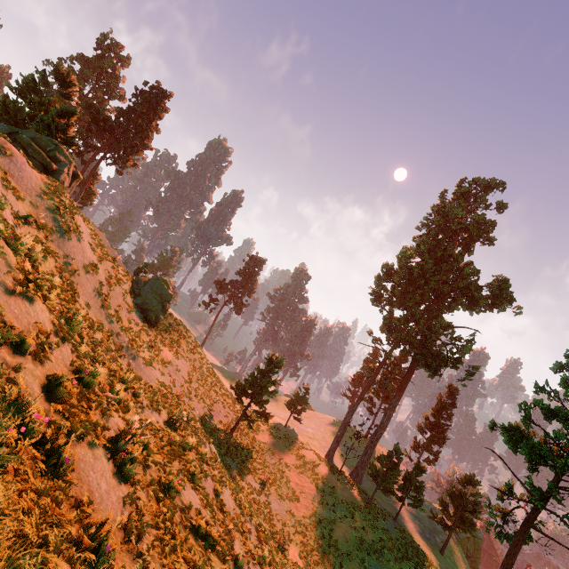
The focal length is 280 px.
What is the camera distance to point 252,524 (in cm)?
1209

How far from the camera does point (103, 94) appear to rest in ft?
171

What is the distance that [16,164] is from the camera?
13062 mm

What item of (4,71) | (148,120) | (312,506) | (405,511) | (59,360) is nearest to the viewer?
(59,360)

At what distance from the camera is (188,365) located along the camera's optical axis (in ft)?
90.1

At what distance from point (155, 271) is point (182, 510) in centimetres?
6791

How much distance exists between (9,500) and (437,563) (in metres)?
38.8

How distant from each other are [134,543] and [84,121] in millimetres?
65530

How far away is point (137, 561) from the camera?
4.73 m

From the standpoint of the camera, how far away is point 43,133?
18.9m

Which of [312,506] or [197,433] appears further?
[312,506]

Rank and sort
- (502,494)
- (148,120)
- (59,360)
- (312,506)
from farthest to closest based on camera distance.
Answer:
(148,120)
(312,506)
(502,494)
(59,360)

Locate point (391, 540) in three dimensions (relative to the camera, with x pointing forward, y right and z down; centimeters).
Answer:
(2430, 915, 2183)

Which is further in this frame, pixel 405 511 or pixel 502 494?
pixel 405 511

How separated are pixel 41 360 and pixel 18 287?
4.74 ft

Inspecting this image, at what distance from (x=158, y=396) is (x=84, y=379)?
11.1m

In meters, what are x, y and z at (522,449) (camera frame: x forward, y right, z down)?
(19.69, 16.46, 11.41)

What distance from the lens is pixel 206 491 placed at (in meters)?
10.2

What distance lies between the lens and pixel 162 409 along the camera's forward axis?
42.7 feet

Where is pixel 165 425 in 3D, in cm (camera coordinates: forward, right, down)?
(1191, -497, 590)

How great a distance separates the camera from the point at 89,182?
4453cm

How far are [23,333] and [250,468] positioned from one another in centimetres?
2428
